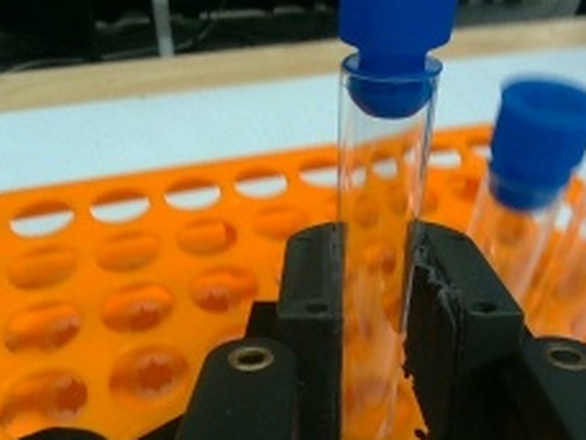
1. Okay, point column 229, row 213 versus point column 339, row 433: which one's closer to the camera?
(A) point column 229, row 213
(B) point column 339, row 433
B
2. Camera distance of point column 37, row 310?
(A) 25.3cm
(B) 8.1cm
(C) 14.3cm
(D) 44.7cm
C
3. farther from camera: point column 556, row 203 or point column 431, row 175?
(A) point column 431, row 175
(B) point column 556, row 203
A
